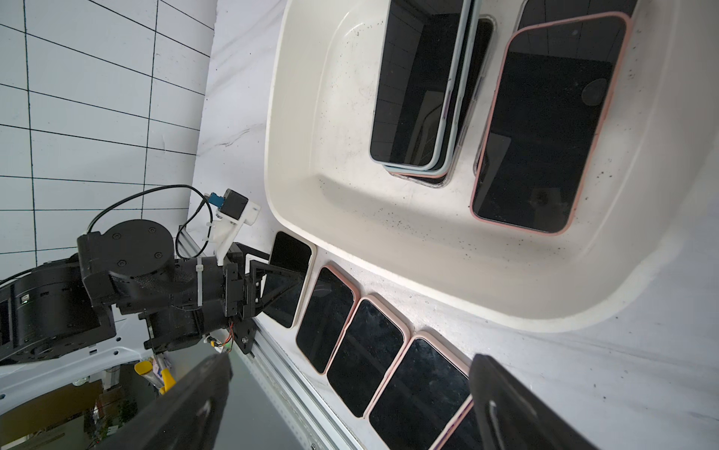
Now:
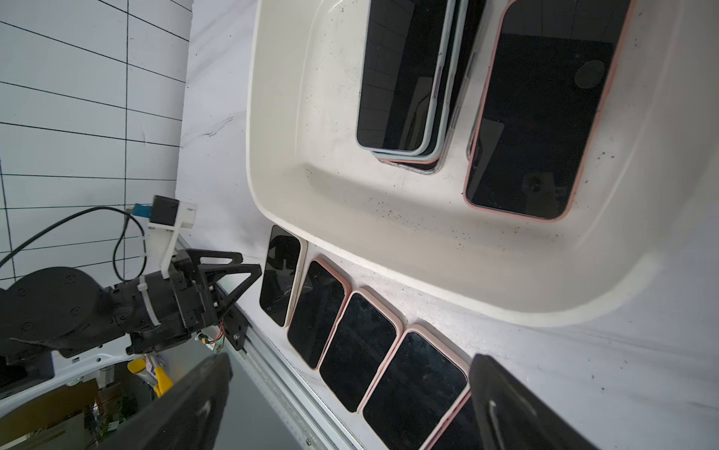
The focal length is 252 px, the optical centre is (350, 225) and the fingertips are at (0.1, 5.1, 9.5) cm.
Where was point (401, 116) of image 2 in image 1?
[408, 129]
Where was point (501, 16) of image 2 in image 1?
[506, 45]
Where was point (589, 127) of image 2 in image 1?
[588, 148]
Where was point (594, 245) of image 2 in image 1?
[594, 258]
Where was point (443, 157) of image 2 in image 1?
[451, 172]
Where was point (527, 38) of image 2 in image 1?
[533, 59]
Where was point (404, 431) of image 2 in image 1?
[409, 437]
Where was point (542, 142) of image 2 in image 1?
[545, 160]
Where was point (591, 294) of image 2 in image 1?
[589, 303]
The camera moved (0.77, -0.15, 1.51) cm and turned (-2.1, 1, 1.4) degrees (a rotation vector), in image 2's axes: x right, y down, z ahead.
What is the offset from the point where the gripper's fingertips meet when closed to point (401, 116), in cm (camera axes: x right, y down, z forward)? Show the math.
Match in image 1: (408, 129)
Lens distortion: small
Corrected for the turn = (408, 129) rotated by (2.1, -1, -1.4) degrees = (402, 117)
Shift in x = 402 − 401 = 1 px, too small to triangulate
Depth by eye ≈ 22.1 cm
Right of the camera ≈ 4.5 cm
Down from the camera ≈ -8.9 cm
From the fingertips = (right, down, depth) − fingertips = (4.5, -8.9, 22.1) − (0.1, 5.1, 9.5) = (4.4, -14.0, 12.6) cm
If I closed now, would that point be between the fingertips? no
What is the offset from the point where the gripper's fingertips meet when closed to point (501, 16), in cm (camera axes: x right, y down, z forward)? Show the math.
Match in image 1: (506, 45)
Lens distortion: small
Corrected for the turn = (506, 45) rotated by (2.1, -1, -1.4) degrees = (500, 29)
Shift in y = 29 − 16 = 13 px
Pixels from centre = 29 − 225 = -196 px
Depth = (focal length × move down − pixels from centre × move ahead) ÷ shift = (252 × (-0.15) − (-196) × 1.51) ÷ 13 = (-37.8 − (-295.96)) ÷ 13 = 258.16 ÷ 13 = 19.9 cm
Right of the camera ≈ 12.0 cm
Down from the camera ≈ -15.5 cm
From the fingertips = (right, down, depth) − fingertips = (12.0, -15.5, 19.9) − (0.1, 5.1, 9.5) = (11.9, -20.6, 10.4) cm
If I closed now, would that point be between the fingertips? no
